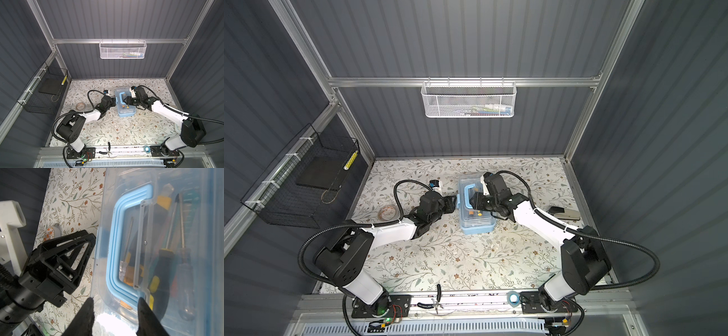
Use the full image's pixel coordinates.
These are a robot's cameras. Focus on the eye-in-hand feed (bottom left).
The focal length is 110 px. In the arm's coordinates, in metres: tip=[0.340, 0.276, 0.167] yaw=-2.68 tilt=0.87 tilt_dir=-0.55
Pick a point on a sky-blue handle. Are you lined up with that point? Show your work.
Sky-blue handle: pixel (113, 248)
Spot straight below the gripper: (129, 296)
Error right in the picture ≈ -0.019 m
Error up in the picture ≈ 0.053 m
Picture right, in the arm's axes = (cos(yaw), sin(yaw)) = (cos(-2.68), sin(-2.68)) = (-0.895, -0.445)
Picture up, in the arm's axes = (-sin(yaw), cos(yaw)) = (0.445, -0.895)
Move = error right · picture right + error up · picture up = -0.019 · (-0.895, -0.445) + 0.053 · (0.445, -0.895) = (0.041, -0.039) m
Goal = tip + move = (0.340, 0.276) + (0.041, -0.039) = (0.381, 0.237) m
Length of the move = √(0.041² + (-0.039)²) = 0.057 m
Lined up (within 0.02 m)? 0.057 ≥ 0.02, so no
